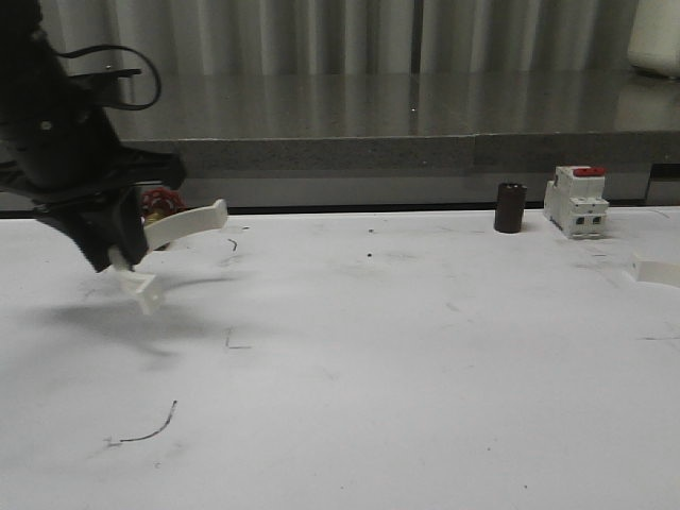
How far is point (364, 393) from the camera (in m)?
0.354
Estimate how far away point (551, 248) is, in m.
0.562
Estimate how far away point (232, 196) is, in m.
0.658
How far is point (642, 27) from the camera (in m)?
1.047
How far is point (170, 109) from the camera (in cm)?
127.0
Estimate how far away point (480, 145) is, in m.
0.620
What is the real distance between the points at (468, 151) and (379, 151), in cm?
10.4
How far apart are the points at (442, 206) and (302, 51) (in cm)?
77.9
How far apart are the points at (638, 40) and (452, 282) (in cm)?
89.3
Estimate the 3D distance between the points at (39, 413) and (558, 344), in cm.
37.0
